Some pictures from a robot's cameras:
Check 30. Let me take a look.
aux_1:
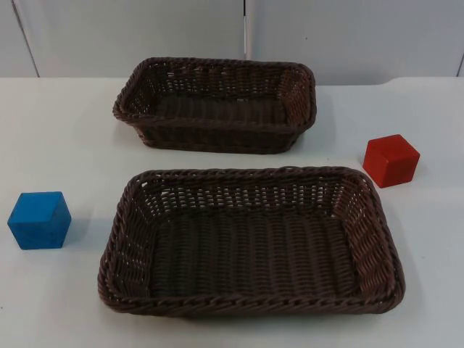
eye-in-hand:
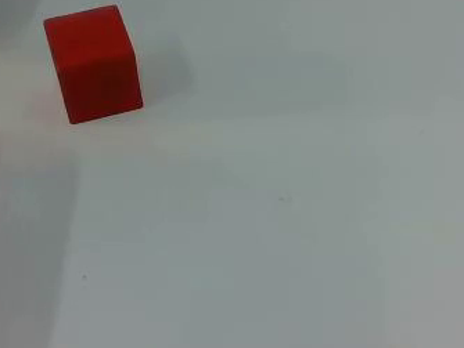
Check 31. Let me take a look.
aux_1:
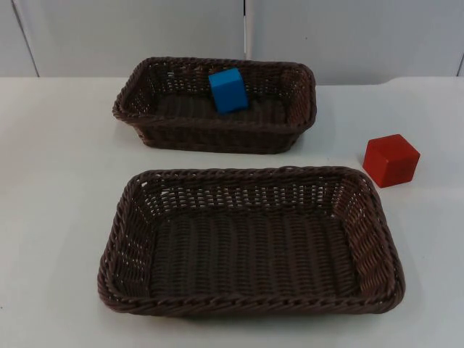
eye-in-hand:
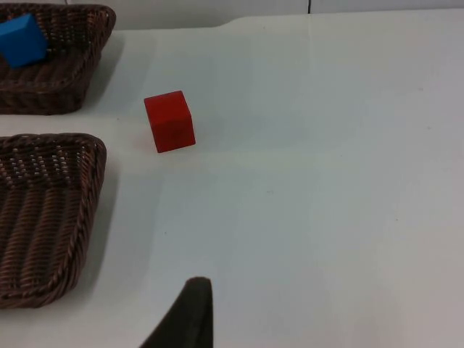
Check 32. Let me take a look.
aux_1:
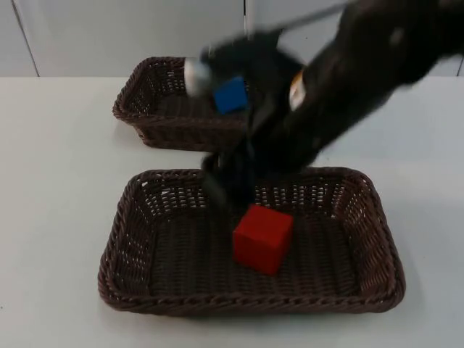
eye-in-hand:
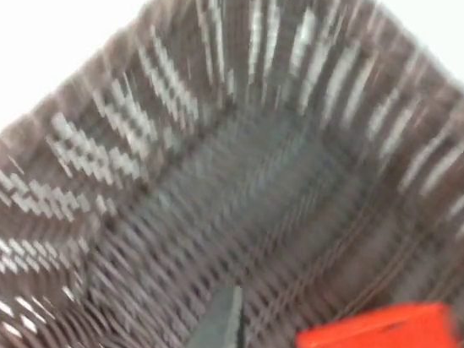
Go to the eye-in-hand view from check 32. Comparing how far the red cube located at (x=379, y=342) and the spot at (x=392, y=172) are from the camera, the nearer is the red cube located at (x=379, y=342).
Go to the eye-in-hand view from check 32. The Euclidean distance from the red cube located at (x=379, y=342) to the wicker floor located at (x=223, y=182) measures 9.9 cm.
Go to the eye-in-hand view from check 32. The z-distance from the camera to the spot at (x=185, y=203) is 23.6 cm.
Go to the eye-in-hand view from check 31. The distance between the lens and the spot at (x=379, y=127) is 55.3 cm.
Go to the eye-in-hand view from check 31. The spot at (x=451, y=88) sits 59.2 cm from the camera.
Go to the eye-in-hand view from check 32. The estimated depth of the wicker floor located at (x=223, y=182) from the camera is 23.8 cm.
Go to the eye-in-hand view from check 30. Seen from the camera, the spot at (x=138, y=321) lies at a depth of 44.6 cm.
